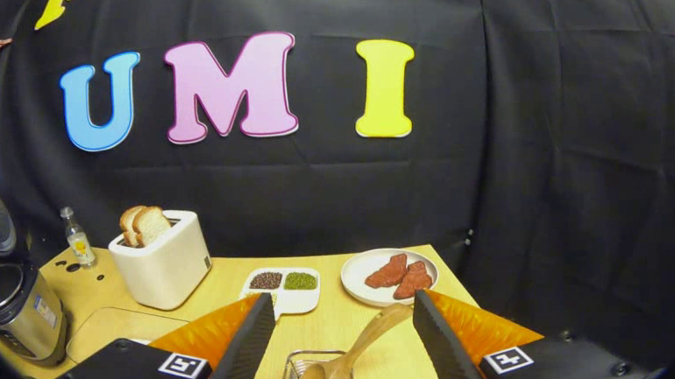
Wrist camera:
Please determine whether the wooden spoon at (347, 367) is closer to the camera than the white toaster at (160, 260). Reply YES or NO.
YES
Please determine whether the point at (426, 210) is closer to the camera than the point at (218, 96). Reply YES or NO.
NO
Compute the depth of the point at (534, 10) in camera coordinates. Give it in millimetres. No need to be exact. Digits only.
526
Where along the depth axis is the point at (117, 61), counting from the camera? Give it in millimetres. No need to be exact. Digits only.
527
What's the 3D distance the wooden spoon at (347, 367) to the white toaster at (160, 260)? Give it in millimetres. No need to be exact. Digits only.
383
